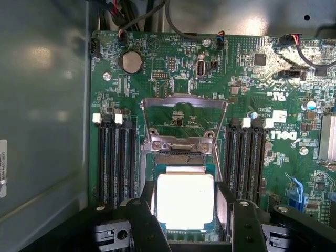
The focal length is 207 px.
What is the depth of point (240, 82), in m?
0.195
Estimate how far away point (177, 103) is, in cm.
14.6
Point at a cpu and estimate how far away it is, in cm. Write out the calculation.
Location: (185, 202)
Edges: (184, 229), (185, 165)
Span in the image = √((185 - 184)² + (229 - 165)²) = 64 px
Physical span ≈ 4.3 cm
Distance from the camera = focal length × physical span / span in the image = 207 × 4.3 / 64 = 13.9 cm
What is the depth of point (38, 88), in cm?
12.8
